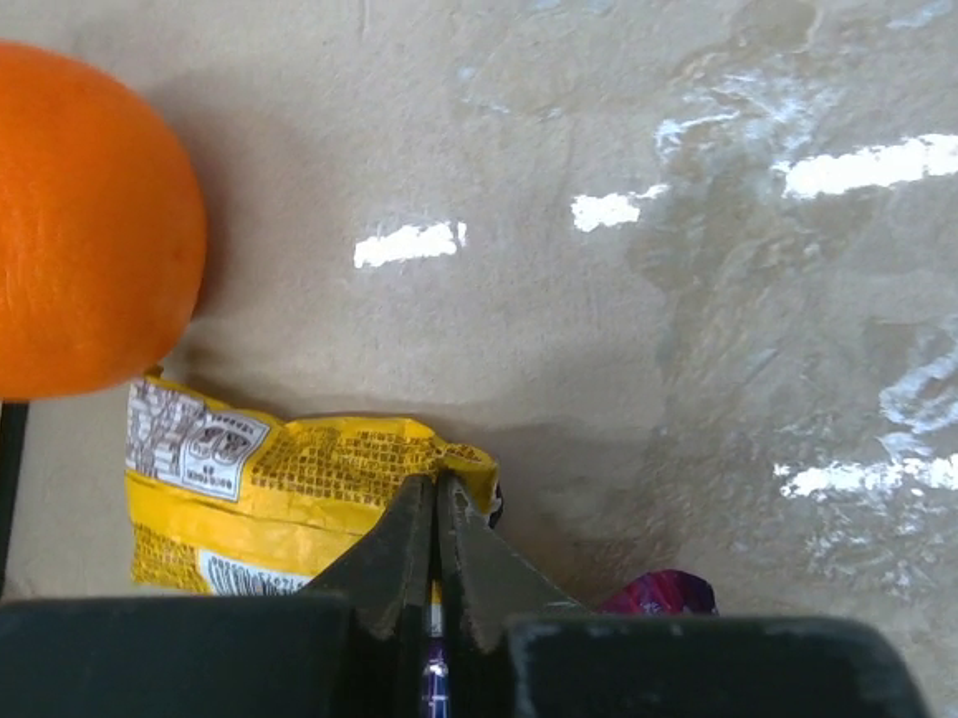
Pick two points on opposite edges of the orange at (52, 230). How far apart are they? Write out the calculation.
True span ≈ 6.8 cm
Endpoints: (52, 53), (52, 394)
Span in pixels = 394 − 53 = 341 px
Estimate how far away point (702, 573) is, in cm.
15.1
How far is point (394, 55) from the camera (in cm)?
14.6
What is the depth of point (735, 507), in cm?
14.5
